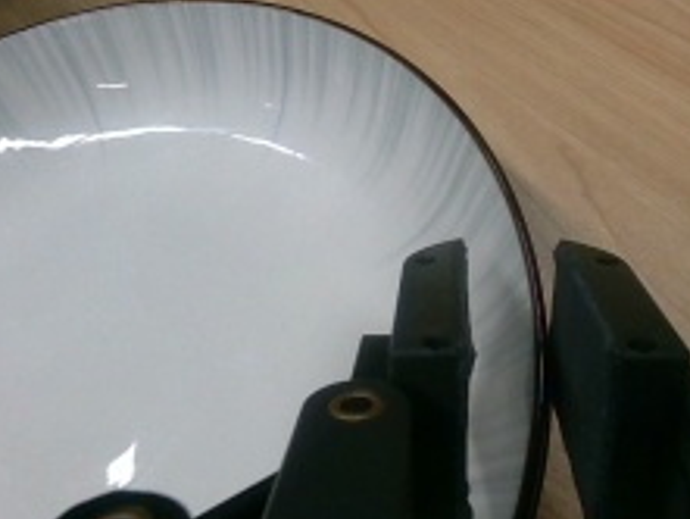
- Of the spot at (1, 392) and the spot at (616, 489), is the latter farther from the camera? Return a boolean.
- false
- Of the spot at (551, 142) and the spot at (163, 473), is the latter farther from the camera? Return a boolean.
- false
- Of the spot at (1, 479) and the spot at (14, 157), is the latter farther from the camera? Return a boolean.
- true
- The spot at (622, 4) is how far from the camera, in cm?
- 19.8 cm
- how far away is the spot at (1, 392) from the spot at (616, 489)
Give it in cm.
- 14.5 cm
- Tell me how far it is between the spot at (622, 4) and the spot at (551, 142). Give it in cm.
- 5.8 cm
